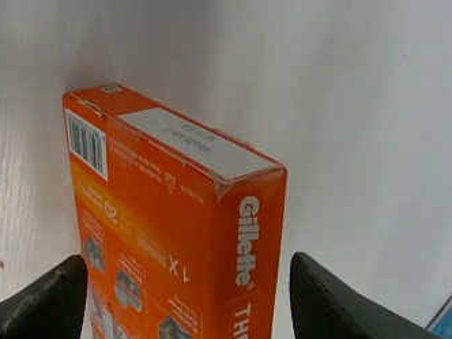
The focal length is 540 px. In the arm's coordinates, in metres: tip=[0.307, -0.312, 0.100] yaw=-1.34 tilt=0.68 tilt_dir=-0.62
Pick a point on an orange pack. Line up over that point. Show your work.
Orange pack: at (179, 203)
Where the gripper would land: (174, 257)
Error right in the picture ≈ 0.002 m
Error up in the picture ≈ 0.016 m
Picture right, in the arm's axes = (cos(yaw), sin(yaw)) = (cos(-1.34), sin(-1.34)) = (0.229, -0.973)
Picture up, in the arm's axes = (-sin(yaw), cos(yaw)) = (0.973, 0.229)
Move = error right · picture right + error up · picture up = 0.002 · (0.229, -0.973) + 0.016 · (0.973, 0.229) = (0.016, 0.002) m
Goal = tip + move = (0.307, -0.312) + (0.016, 0.002) = (0.323, -0.310) m
Length of the move = √(0.016² + 0.002²) = 0.016 m
Lined up already (within 0.02 m)? 0.016 < 0.02, so yes
